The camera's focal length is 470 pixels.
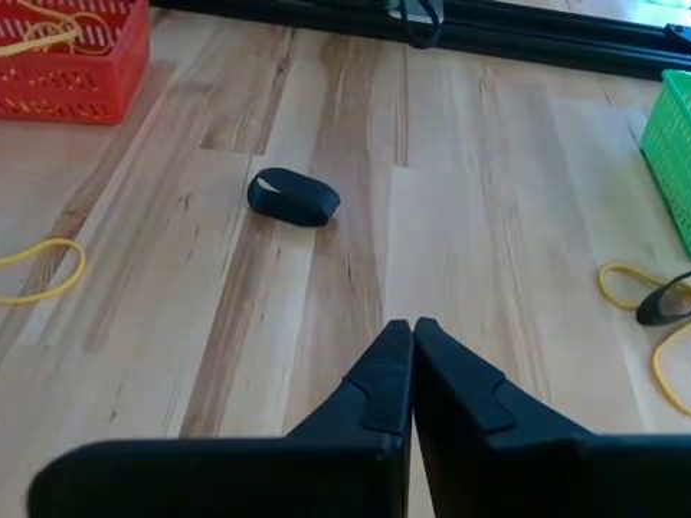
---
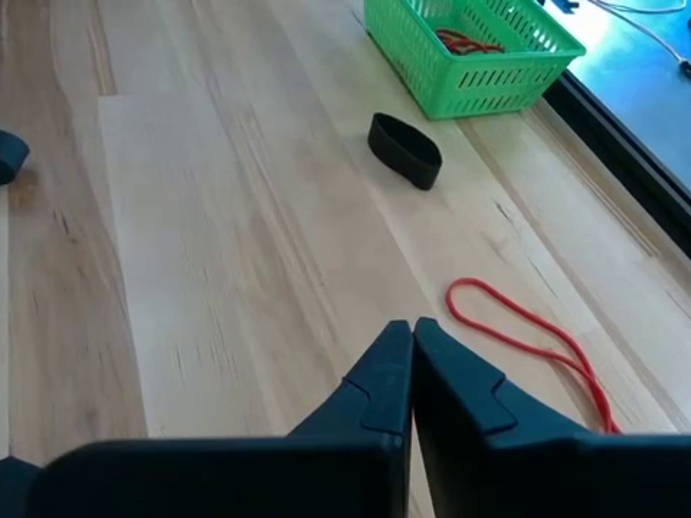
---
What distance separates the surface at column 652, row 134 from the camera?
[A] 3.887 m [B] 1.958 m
B

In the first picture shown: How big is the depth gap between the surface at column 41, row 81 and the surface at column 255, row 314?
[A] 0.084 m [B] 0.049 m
B

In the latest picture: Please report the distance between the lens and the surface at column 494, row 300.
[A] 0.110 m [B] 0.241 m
B

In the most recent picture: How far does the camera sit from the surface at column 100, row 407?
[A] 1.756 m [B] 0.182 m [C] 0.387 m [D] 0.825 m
B

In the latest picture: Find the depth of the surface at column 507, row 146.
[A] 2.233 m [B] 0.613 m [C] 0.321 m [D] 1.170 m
C

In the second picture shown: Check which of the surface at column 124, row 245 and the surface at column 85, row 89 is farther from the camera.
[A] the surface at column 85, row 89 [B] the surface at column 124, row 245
A

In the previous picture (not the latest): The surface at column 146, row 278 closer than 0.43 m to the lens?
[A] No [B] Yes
B

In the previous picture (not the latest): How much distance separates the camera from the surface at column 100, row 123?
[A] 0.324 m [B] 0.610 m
A

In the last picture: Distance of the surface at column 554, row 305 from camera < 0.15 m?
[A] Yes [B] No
B

